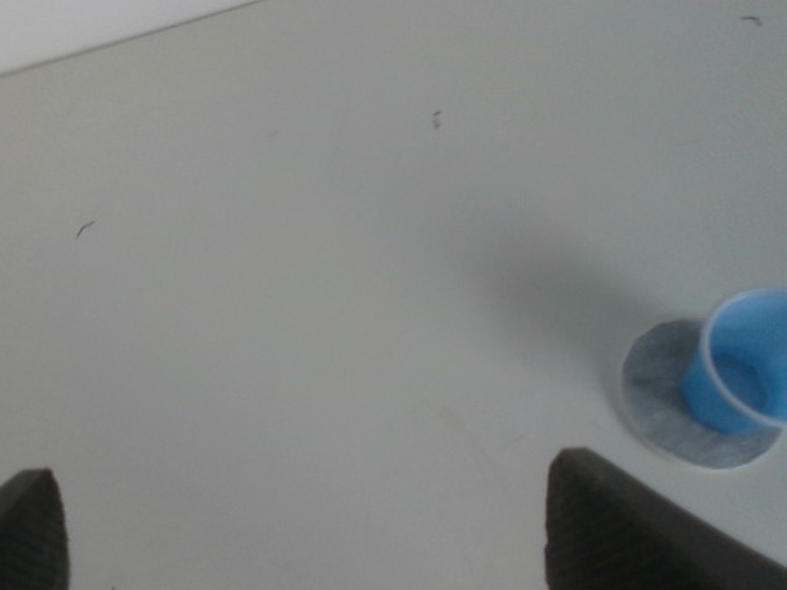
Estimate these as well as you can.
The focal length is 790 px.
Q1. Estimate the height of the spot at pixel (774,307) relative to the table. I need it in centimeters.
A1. ~7.3 centimeters

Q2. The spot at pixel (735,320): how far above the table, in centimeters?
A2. ~5.6 centimeters

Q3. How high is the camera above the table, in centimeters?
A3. ~46.4 centimeters

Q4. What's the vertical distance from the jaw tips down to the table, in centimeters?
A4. ~34.2 centimeters

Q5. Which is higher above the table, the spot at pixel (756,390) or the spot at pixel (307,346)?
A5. The spot at pixel (756,390)

